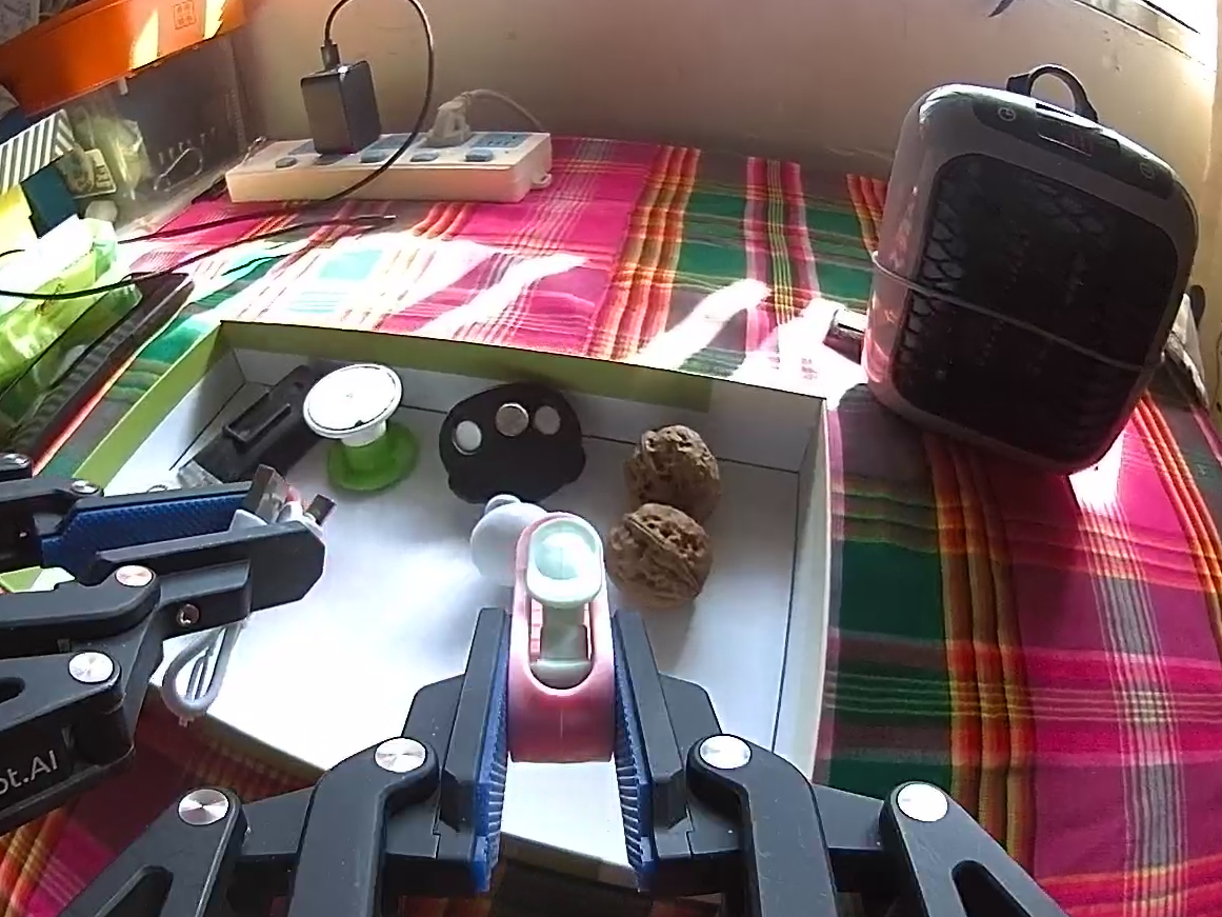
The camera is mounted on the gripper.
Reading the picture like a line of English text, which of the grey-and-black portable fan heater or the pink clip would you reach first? the pink clip
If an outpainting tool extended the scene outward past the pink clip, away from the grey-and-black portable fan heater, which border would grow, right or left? left
